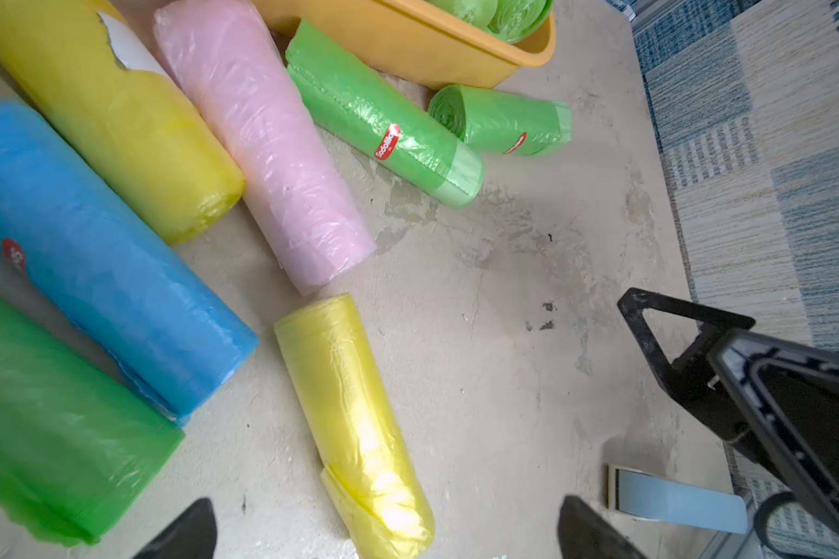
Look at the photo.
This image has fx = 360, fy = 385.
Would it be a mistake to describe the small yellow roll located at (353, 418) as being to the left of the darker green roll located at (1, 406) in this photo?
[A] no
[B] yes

B

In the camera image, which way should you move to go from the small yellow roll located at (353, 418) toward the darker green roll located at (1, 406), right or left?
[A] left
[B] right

A

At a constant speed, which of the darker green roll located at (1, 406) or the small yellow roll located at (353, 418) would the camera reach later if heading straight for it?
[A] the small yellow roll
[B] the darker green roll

A

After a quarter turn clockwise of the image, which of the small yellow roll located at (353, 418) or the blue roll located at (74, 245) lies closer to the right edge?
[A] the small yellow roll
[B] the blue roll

B

